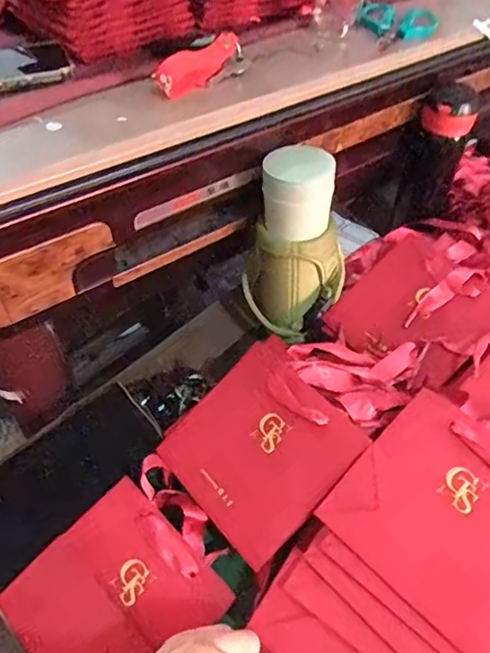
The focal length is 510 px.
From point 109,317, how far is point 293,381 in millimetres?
621

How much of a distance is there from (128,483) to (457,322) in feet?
1.16

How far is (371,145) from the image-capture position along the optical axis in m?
0.61

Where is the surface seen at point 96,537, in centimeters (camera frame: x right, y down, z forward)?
(-12.6, 17.9, 43.5)

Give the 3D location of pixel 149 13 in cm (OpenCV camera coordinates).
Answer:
(-9.4, -30.7, 50.2)

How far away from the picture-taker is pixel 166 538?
0.43m

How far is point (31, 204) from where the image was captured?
38.4 cm

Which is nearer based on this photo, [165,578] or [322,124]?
[165,578]

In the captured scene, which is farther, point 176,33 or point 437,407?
point 176,33

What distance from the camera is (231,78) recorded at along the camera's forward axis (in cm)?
49.3

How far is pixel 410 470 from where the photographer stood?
1.296 feet

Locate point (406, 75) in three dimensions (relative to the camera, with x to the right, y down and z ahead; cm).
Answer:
(17.6, -27.4, 56.0)

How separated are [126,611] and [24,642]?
0.08 m

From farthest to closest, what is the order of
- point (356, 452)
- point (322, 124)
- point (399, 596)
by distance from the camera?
point (322, 124)
point (356, 452)
point (399, 596)

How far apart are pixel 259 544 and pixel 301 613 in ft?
0.19

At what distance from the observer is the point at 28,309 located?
43.8 cm

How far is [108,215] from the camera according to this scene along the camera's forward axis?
0.43 metres

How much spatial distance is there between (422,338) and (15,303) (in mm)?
382

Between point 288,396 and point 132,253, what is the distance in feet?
0.63

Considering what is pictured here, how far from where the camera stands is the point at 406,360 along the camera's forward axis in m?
0.50

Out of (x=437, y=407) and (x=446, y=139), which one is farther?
(x=446, y=139)

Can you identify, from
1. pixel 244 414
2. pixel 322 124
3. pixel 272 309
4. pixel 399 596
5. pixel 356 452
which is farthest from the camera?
pixel 272 309

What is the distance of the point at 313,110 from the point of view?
0.51 meters
